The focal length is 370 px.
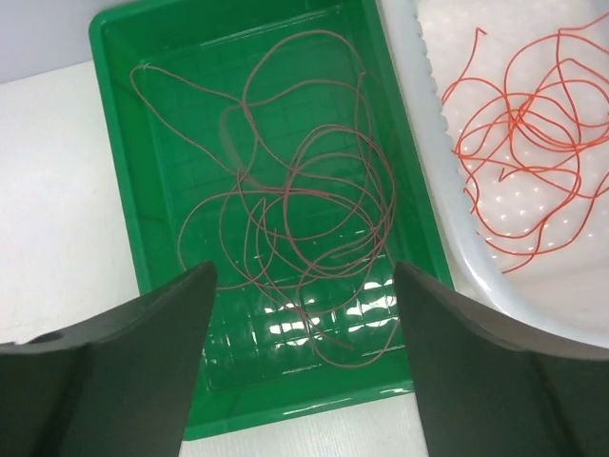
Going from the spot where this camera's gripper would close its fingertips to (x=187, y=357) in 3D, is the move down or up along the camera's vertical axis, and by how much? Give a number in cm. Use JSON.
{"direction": "down", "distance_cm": 2.3}

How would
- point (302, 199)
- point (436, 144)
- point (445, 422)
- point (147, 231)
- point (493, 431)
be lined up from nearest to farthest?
point (493, 431), point (445, 422), point (436, 144), point (147, 231), point (302, 199)

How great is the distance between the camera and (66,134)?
1.295 feet

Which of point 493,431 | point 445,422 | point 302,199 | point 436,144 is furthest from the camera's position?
point 302,199

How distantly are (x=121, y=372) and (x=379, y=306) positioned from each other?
0.30 metres

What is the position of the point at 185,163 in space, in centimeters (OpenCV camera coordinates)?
(-12.0, -6.8, 37.4)

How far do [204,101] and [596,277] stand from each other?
0.41 m

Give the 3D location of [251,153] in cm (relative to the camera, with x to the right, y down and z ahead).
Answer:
(-5.2, -7.7, 37.2)

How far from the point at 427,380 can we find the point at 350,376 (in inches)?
8.65

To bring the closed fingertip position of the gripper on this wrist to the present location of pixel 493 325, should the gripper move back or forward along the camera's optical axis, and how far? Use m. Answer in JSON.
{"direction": "back", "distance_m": 0.064}

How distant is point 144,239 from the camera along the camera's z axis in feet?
1.05

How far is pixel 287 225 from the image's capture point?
361mm

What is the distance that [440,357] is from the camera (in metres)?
0.10

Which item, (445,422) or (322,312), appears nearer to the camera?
(445,422)

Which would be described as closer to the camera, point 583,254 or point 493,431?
point 493,431

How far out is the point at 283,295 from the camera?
13.98 inches

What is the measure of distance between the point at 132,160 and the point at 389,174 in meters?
0.24

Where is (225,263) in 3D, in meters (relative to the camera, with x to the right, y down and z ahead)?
(-0.076, 0.032, 0.362)

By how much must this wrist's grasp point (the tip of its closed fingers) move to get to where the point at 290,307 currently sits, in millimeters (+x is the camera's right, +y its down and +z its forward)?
(-11, 57, 204)

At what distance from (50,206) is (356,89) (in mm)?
340

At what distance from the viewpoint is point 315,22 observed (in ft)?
1.23

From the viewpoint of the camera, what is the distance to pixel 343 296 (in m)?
0.35

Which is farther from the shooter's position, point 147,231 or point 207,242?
point 207,242

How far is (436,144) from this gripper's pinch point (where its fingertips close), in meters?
0.12

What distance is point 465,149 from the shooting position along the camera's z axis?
0.35 meters

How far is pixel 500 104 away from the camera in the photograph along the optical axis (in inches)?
13.85

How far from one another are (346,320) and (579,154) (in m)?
0.27
